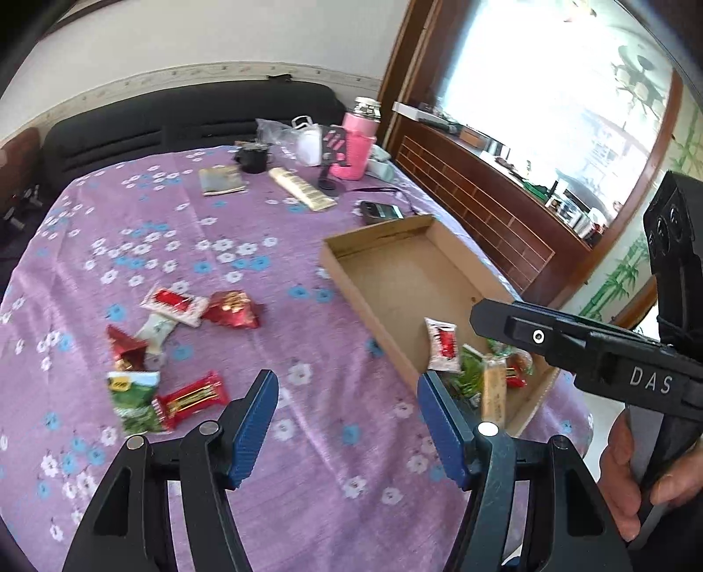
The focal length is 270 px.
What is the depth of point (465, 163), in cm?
94.6
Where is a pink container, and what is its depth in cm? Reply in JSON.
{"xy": [360, 145], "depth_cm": 47.9}
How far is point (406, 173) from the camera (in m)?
1.290
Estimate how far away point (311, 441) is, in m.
0.210
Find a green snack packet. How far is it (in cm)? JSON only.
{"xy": [132, 390], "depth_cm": 15.8}
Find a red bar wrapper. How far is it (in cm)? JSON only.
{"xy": [233, 308], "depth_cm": 24.4}
